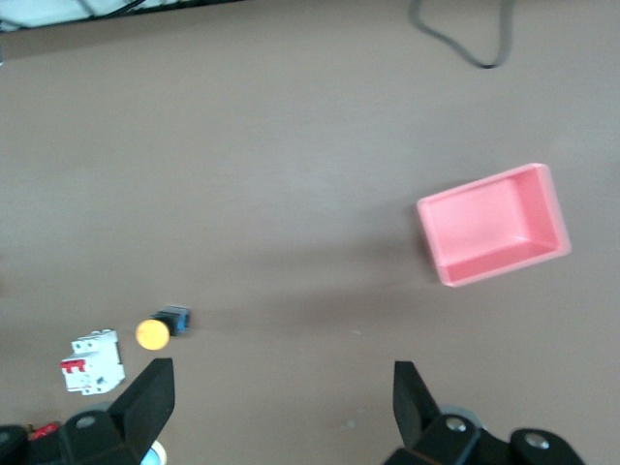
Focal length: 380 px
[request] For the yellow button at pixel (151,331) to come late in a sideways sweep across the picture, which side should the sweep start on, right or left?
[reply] right
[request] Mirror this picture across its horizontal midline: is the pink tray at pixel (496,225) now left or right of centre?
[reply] right
